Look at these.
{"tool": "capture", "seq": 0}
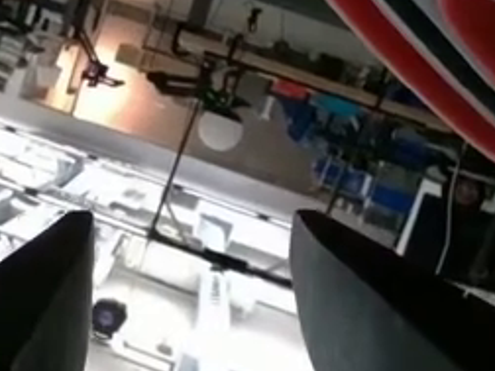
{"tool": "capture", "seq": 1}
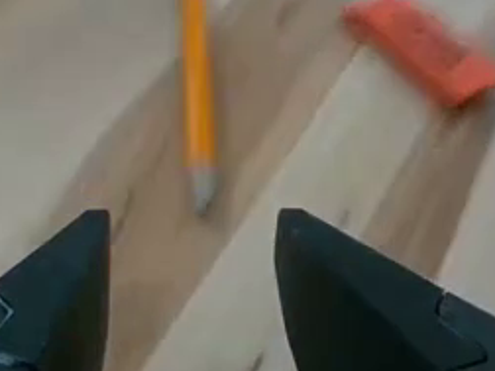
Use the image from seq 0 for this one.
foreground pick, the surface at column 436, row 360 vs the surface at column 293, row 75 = surface at column 436, row 360
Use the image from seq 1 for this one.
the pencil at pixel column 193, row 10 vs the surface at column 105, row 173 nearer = surface at column 105, row 173
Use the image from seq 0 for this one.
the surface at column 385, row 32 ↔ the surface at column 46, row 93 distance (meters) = 3.84
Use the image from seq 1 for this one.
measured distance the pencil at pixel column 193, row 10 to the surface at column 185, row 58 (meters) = 0.02
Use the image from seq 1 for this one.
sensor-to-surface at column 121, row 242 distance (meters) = 0.15
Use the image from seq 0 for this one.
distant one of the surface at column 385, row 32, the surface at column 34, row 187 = surface at column 34, row 187
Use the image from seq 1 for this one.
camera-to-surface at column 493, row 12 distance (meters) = 0.23
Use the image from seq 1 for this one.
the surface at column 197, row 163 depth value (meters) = 0.17
